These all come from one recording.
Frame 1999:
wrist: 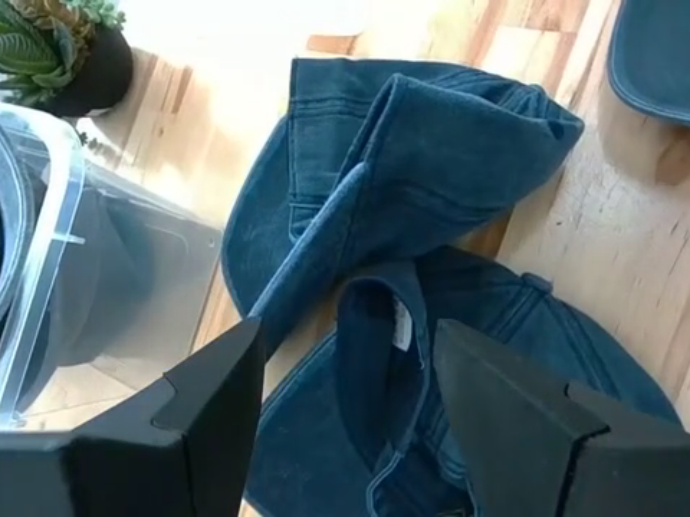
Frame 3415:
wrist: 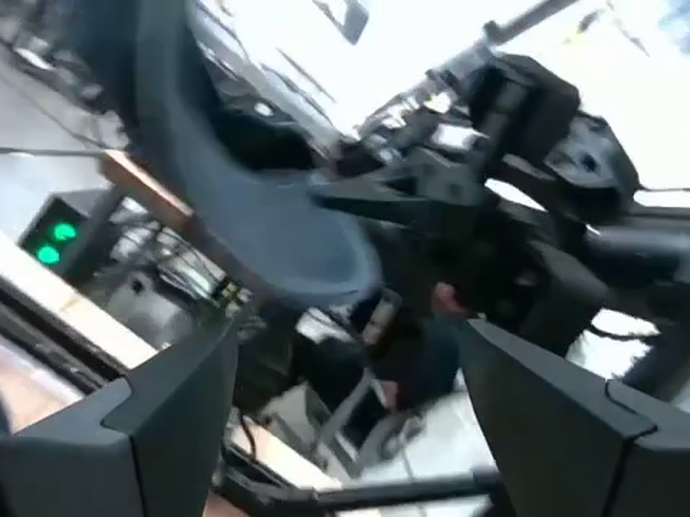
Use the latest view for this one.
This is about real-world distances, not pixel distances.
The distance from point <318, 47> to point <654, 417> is 151.1 in.
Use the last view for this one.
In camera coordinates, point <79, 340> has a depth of 19.9 in.
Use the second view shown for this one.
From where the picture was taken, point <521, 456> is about 3.3 in away.
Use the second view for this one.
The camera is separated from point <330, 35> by 137.8 in.
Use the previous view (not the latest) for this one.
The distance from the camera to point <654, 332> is 9.3 in.
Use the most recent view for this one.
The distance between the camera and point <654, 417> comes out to 2.6 in.
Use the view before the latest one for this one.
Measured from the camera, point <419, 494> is 9.5 in away.
